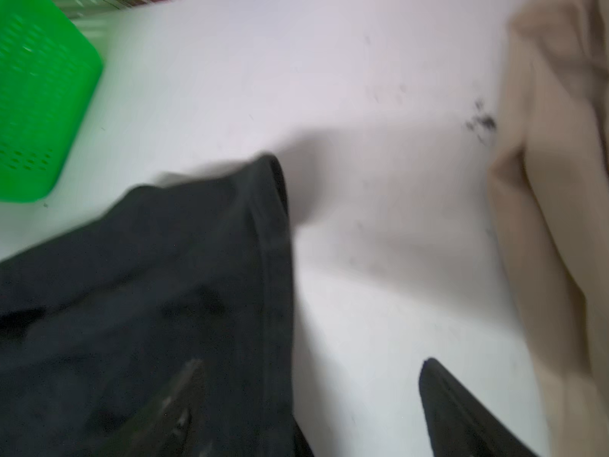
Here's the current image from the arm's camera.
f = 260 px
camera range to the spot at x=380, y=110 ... 7.3 in
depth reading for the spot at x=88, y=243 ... 9.5 in
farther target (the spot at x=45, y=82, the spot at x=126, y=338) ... The spot at x=45, y=82
